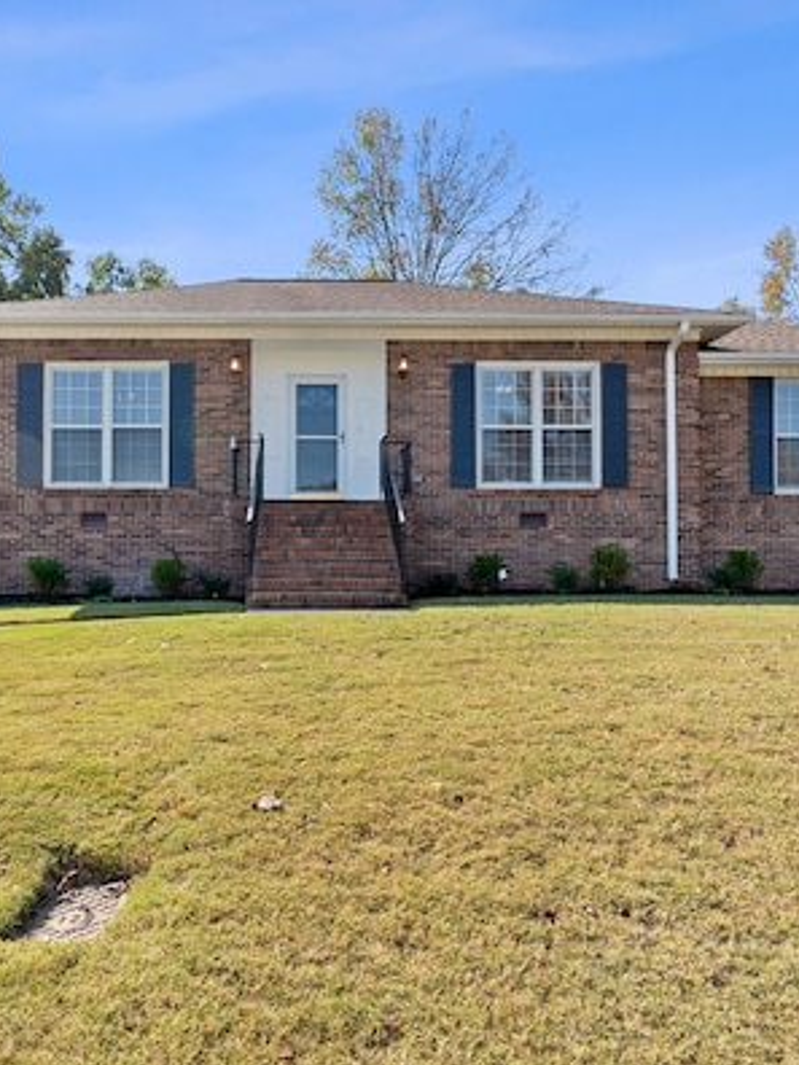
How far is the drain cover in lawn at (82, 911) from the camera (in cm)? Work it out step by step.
Edge pixels: (24, 936), (128, 884)
True span ≈ 39.6 cm
Span in the image = √((128 - 24)² + (936 - 884)²) = 116 px
Focal length ≈ 850 px
Depth = focal length × true span / span in the image = 850 × 39.6 / 116 = 290.2 cm
